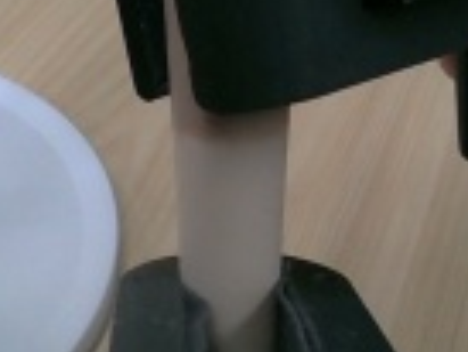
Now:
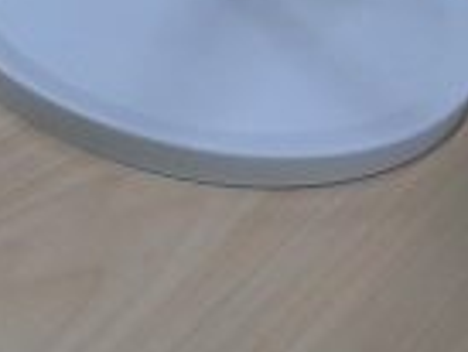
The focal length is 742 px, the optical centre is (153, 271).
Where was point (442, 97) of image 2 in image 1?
[71, 320]
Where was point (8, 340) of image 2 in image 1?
out of view
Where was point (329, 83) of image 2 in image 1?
out of view
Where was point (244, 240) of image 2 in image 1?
out of view
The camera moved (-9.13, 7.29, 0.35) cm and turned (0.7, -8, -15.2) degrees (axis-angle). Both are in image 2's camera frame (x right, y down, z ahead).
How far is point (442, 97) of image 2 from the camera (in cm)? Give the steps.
Same point in image 1: (71, 320)
Lens distortion: small
Corrected for the turn = (71, 320) rotated by (-0.7, 8, 15.2) degrees = (163, 319)
Parallax in x = 163 - 442 = -279 px
Pixels from centre = 163 - 153 = 10 px
Depth = (focal length * move right - pixels from centre * move ahead) / parallax = (742 * (-9.13) - 10 * 0.35) / (-279) = (-6774.46 - 3.5) / (-279) = -6777.96 / (-279) = 24.3 cm
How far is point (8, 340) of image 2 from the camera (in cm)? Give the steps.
Same point in image 1: out of view, so can't triangulate
Depth: about 17.2 cm
